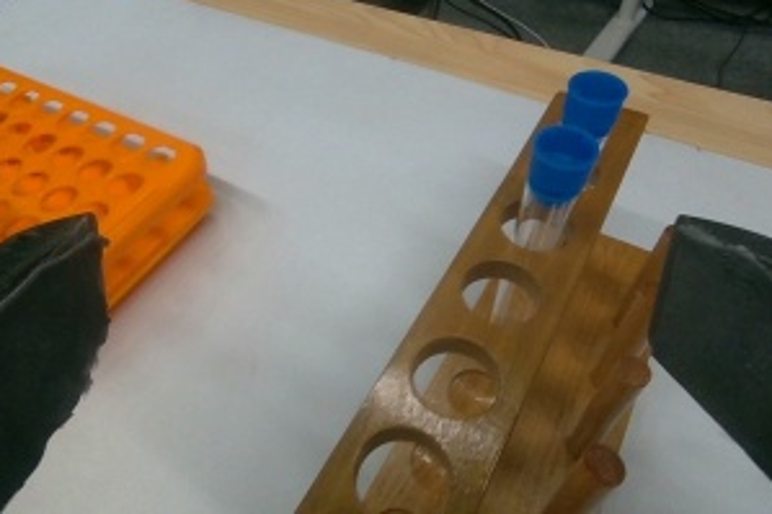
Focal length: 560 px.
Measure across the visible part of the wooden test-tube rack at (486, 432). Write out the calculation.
Real size ~ 6.6 cm
Edge pixels: (433, 289), (626, 410)
Apparent size = sqrt((626 - 433)**2 + (410 - 289)**2) = 228 px
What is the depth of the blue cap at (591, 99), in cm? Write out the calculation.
Real size ~ 1.5 cm
Edge pixels: (568, 89), (617, 112)
Apparent size = sqrt((617 - 568)**2 + (112 - 89)**2) = 54 px
Distance from the camera = focal length * real size / apparent size = 560 * 1.5 / 54 = 15.6 cm
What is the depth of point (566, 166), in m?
0.141
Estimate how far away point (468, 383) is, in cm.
21.9
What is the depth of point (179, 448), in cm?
22.5
